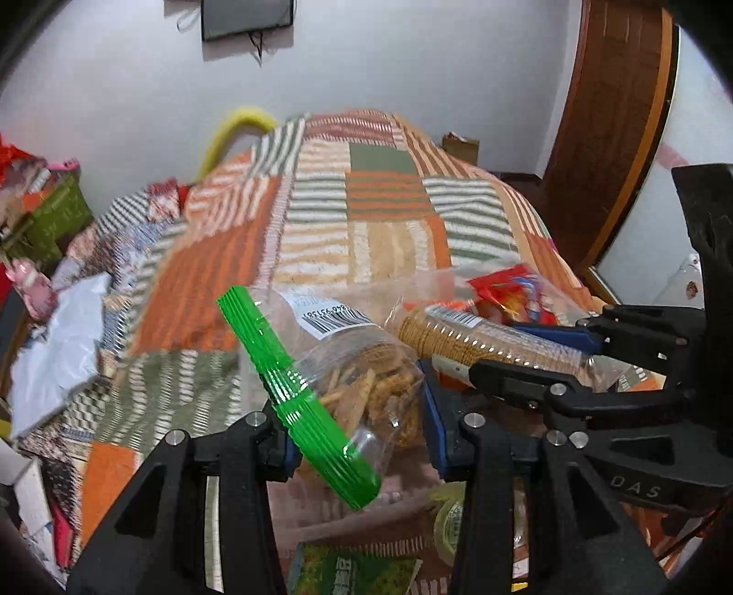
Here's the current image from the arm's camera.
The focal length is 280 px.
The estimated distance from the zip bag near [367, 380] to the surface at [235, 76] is 55.5 in.
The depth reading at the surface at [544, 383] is 3.8 in.
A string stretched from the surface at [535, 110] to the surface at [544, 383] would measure 87.3 in.
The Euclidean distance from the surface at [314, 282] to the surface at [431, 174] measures 11.3 in.
